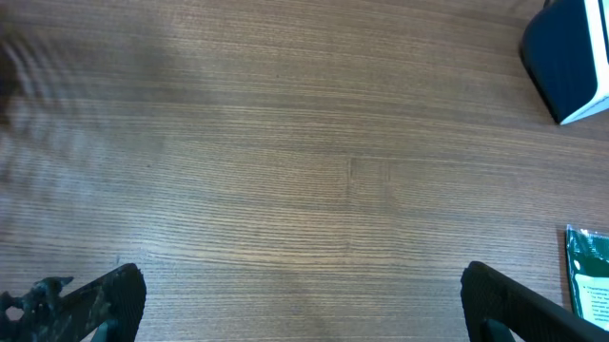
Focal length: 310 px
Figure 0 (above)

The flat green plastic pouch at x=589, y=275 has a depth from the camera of 283 mm.
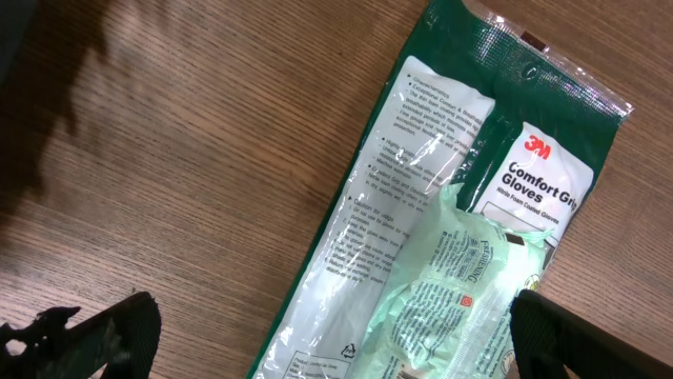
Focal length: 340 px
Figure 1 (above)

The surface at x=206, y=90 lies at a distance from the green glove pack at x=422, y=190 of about 122 mm.
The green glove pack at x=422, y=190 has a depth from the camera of 182 mm.
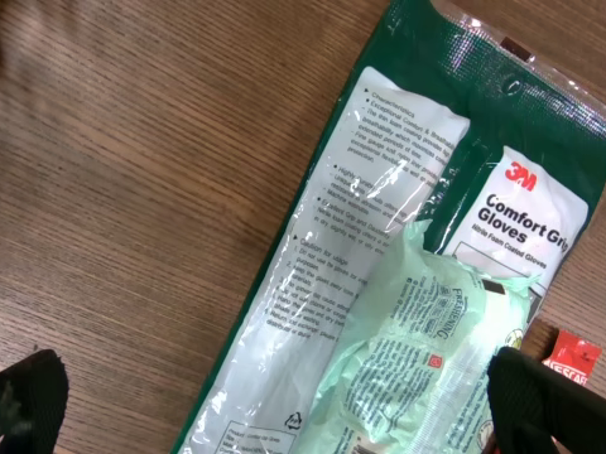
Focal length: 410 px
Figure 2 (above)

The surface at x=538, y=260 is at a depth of 194 mm.
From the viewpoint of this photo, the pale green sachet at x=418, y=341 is 154 mm away.
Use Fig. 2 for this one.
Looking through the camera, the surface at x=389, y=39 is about 182 mm away.
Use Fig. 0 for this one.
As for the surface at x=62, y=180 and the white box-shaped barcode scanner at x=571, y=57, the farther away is the white box-shaped barcode scanner at x=571, y=57.
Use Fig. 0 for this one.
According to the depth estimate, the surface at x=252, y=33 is 303 mm from the camera.
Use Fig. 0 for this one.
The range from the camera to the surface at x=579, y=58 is 281 mm.
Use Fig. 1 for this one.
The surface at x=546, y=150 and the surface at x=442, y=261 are 95 mm apart.
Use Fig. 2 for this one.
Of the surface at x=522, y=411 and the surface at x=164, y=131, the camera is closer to the surface at x=522, y=411.
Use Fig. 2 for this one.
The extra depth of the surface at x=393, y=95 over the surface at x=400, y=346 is 27 mm.
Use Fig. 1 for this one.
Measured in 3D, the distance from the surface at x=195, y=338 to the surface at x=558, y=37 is 262 mm.
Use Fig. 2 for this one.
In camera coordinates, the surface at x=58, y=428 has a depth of 88 mm.
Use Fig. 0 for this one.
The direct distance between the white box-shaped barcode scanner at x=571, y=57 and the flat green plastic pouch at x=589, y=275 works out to 205 mm.
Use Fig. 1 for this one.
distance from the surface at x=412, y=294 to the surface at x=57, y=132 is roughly 185 mm
